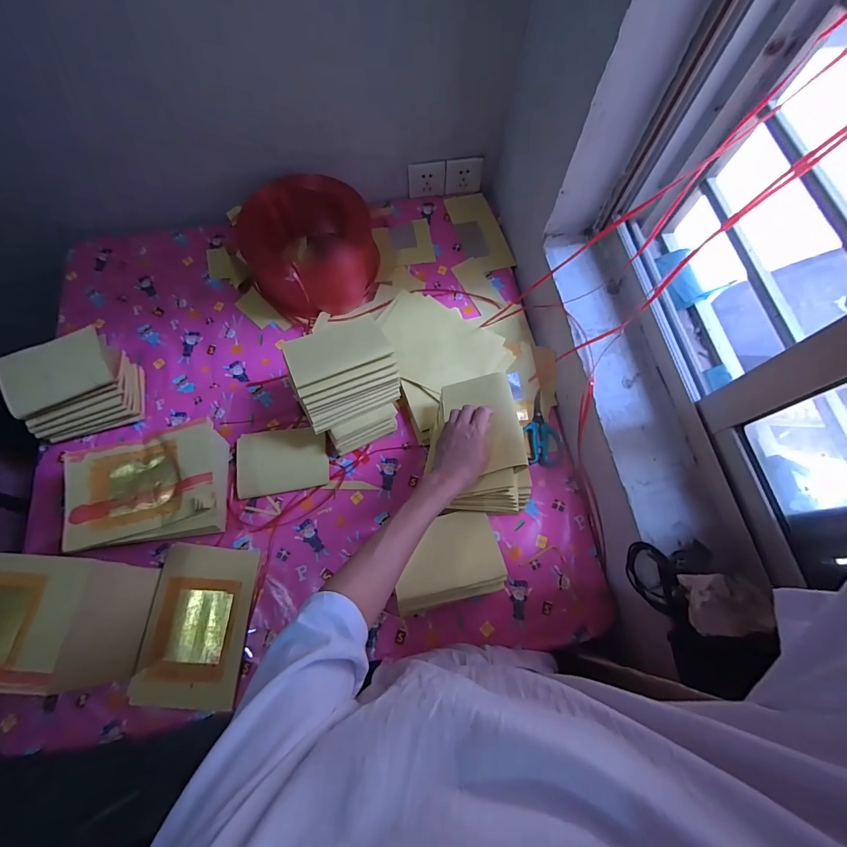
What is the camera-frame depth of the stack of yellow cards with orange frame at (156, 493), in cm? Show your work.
Edges: (63, 495), (228, 472)
Actual size across the view ≈ 28.5 cm
Apparent size = sqrt((228 - 63)^2 + (495 - 472)^2) = 167 px
Focal length ≈ 390 px
Distance = focal length * actual size / apparent size = 390 * 28.5 / 167 = 66.6 cm
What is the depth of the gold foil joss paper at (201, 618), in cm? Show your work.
Edges: (209, 546), (178, 709)
Actual size across the view ≈ 27.4 cm
Apparent size = sqrt((209 - 178)^2 + (709 - 546)^2) = 166 px
Distance = focal length * actual size / apparent size = 390 * 27.4 / 166 = 64.4 cm
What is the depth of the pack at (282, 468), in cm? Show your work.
Edges: (236, 463), (329, 463)
Actual size across the view ≈ 17.5 cm
Apparent size = 329 - 236 = 93 px
Distance = focal length * actual size / apparent size = 390 * 17.5 / 93 = 73.4 cm
